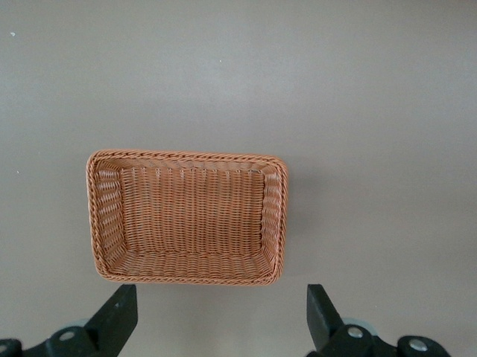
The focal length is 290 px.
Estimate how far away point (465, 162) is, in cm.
55.4
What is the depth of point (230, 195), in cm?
55.7
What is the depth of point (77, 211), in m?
0.561
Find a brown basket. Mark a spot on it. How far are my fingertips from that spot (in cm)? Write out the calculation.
Where the fingertips would meet: pixel (222, 290), depth ~ 16.4 cm
Brown basket: pixel (177, 217), depth ~ 56.3 cm
Forward = object depth - fingertip depth = 56.3 - 16.4 = 39.9 cm
Right of the fingertips ~ -11.3 cm
Down from the fingertips ~ 0.8 cm
Total distance = sqrt(forward**2 + right**2 + down**2) = sqrt(39.9**2 + (-11.3)**2 + 0.8**2) = 41.5 cm
